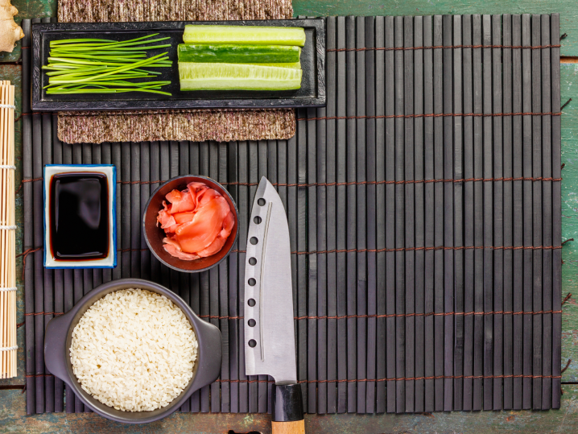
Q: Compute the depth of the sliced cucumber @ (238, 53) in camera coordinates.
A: 443 mm
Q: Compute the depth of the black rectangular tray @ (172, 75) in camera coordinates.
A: 455 mm
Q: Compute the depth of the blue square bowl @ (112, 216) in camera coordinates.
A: 439 mm
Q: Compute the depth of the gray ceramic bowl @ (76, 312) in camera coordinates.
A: 430 mm
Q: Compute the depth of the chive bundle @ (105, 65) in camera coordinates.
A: 450 mm
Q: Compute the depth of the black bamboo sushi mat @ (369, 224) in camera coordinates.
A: 467 mm
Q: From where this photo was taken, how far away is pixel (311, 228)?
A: 467 mm
